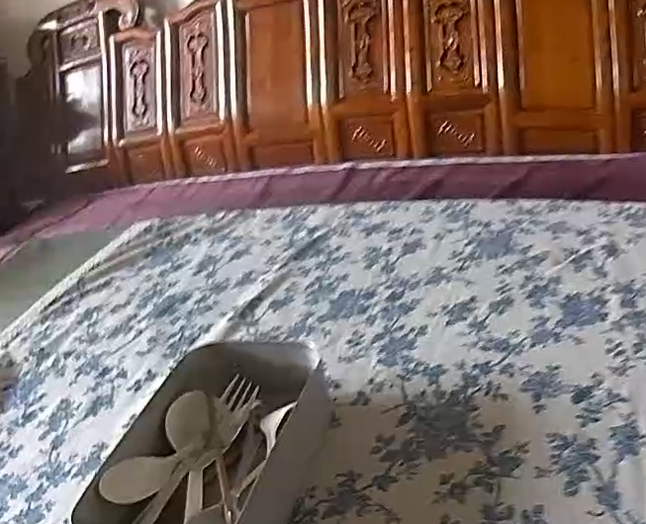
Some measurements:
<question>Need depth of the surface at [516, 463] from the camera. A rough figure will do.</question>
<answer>0.4 m</answer>
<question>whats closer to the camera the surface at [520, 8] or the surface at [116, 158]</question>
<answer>the surface at [520, 8]</answer>
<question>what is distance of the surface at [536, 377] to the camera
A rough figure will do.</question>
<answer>0.5 m</answer>
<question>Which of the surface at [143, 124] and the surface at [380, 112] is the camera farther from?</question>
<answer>the surface at [143, 124]</answer>
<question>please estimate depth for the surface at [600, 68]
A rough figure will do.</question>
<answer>1.2 m</answer>
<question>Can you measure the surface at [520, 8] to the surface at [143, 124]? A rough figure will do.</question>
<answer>1.1 m</answer>
